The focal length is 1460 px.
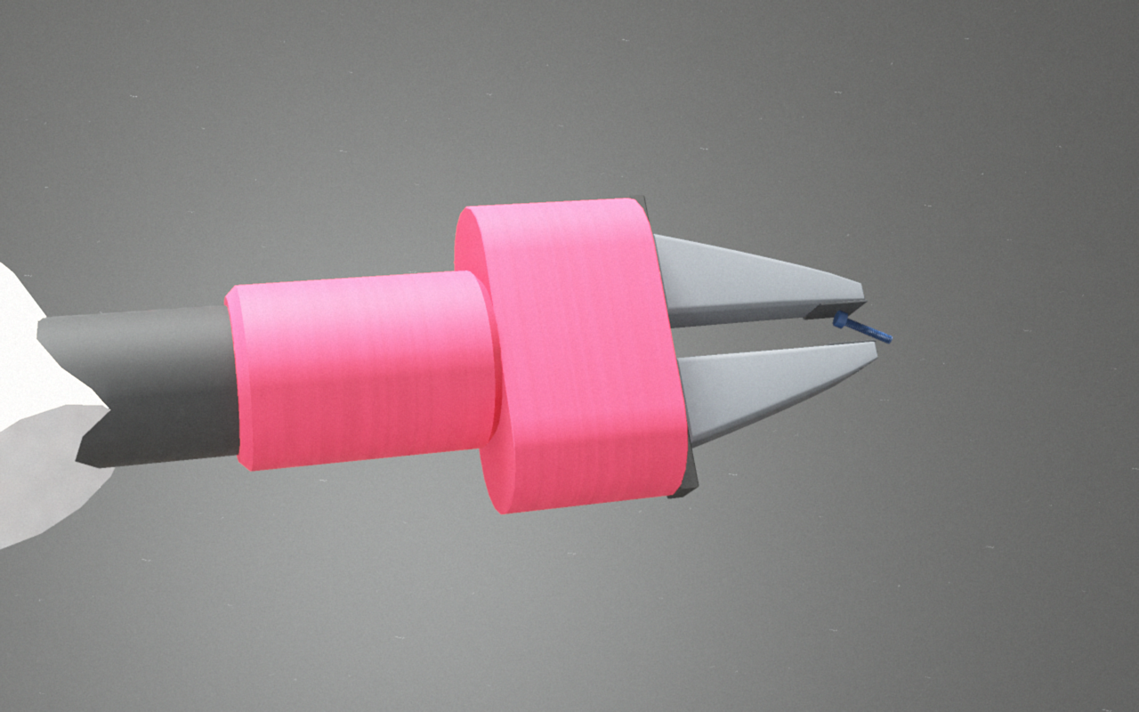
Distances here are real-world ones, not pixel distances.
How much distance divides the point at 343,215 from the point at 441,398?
1.156 m

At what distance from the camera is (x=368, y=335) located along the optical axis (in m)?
0.414

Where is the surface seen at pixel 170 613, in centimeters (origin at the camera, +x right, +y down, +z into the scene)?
(-36.1, 23.3, 132.4)

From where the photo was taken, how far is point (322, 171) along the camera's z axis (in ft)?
5.165

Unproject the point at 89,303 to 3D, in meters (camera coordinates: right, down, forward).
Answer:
(-0.488, -0.054, 1.485)

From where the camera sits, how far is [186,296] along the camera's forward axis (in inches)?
58.73

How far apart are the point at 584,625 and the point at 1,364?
98.7cm

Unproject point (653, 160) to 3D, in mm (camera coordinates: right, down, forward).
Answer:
(91, -213, 1591)

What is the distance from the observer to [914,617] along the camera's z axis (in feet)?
4.387

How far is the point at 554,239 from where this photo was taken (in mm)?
442

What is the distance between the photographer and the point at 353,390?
1.348 feet

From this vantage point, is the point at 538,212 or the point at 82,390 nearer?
the point at 82,390

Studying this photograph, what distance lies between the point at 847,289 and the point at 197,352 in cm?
20.9

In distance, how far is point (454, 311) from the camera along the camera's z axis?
42.3 cm

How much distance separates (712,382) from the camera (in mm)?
456

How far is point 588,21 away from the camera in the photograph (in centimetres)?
168.9

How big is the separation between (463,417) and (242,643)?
95.5 centimetres

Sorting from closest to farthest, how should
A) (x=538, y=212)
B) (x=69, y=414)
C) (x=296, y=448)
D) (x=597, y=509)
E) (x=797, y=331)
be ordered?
(x=69, y=414)
(x=296, y=448)
(x=538, y=212)
(x=597, y=509)
(x=797, y=331)

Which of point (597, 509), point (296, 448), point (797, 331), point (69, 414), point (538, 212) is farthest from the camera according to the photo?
point (797, 331)

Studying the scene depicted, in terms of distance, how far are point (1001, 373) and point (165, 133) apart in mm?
921

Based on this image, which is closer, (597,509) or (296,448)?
(296,448)

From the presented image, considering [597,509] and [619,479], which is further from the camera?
[597,509]

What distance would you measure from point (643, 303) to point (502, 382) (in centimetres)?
5.1
